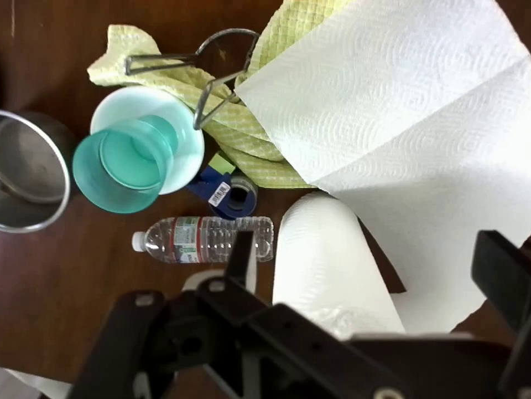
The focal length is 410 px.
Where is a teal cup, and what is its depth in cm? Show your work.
Position in the image: (122, 161)
Opposite edges: (80, 189), (178, 143)
Size in the image = √((178 − 80)² + (189 − 143)²) = 108 px
Real size ≈ 11.7 cm
Distance from the camera = focal length × real size / size in the image = 410 × 11.7 / 108 = 44.4 cm
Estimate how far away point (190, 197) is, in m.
0.585
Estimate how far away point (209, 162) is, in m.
0.526
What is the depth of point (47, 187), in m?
0.573
